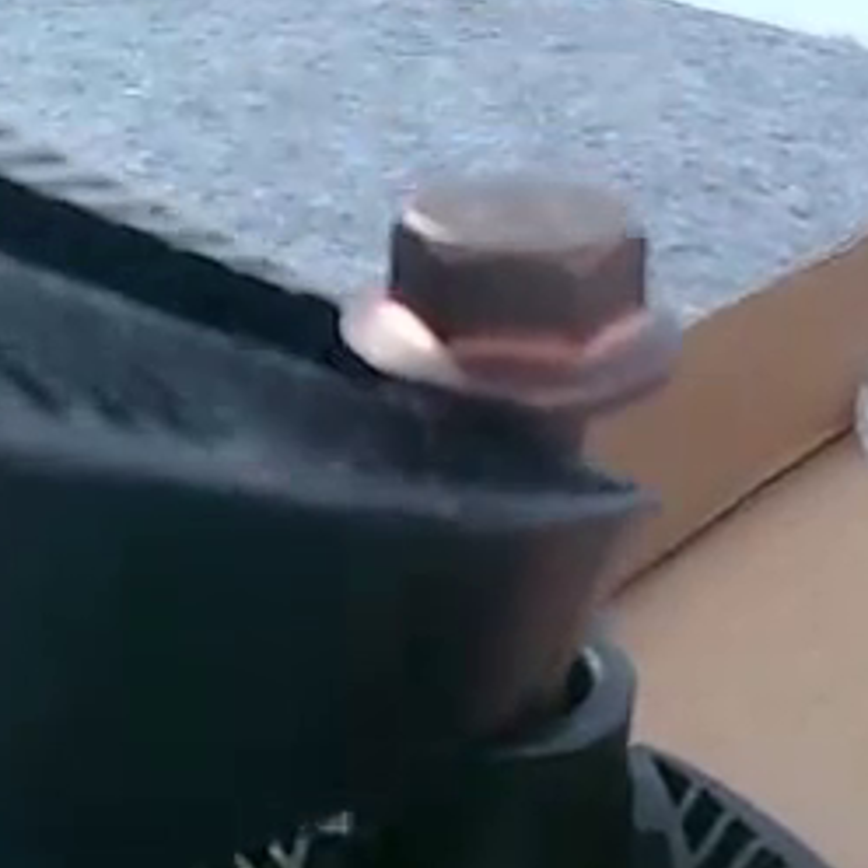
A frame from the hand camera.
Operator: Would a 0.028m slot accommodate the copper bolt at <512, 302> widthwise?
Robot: Yep
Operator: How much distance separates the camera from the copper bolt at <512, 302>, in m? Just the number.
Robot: 0.081
